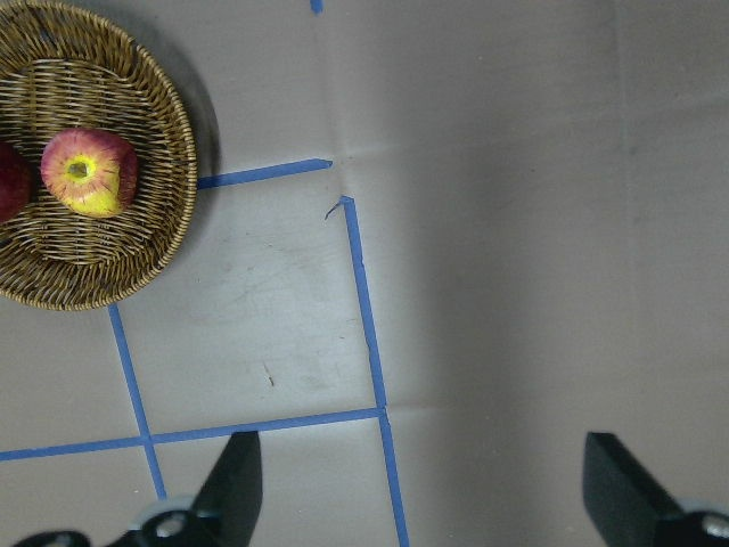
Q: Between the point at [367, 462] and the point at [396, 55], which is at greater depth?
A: the point at [367, 462]
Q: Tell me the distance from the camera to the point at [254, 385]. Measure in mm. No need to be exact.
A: 497 mm
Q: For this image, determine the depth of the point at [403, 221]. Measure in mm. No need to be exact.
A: 460 mm
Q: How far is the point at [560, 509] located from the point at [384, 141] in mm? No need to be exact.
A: 381 mm
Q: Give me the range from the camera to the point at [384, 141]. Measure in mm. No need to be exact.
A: 446 mm
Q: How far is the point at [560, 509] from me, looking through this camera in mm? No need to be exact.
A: 507 mm
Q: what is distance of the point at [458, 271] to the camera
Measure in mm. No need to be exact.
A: 467 mm
